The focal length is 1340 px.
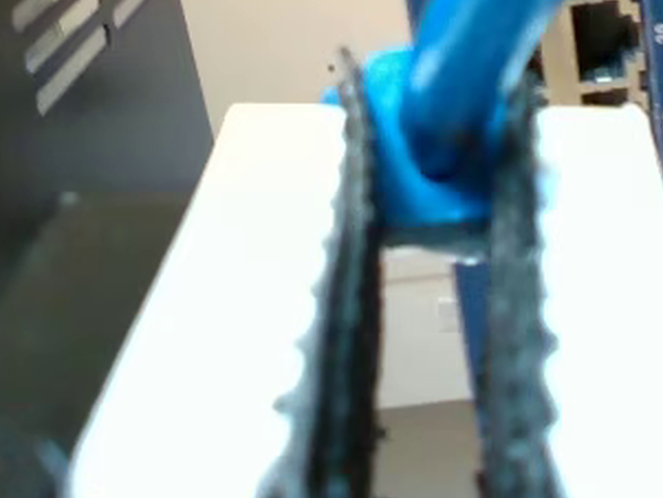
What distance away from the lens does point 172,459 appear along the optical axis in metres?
0.07

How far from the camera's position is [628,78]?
202mm

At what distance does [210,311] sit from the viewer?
0.08 m

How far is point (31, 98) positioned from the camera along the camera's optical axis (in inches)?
18.24

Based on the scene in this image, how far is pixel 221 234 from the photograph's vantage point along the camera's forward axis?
9.2 cm

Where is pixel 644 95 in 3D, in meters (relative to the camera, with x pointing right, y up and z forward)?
(0.048, 0.024, 0.203)

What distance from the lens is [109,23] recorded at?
0.54 meters

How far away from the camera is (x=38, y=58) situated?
0.47 meters

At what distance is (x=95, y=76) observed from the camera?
1.713 feet
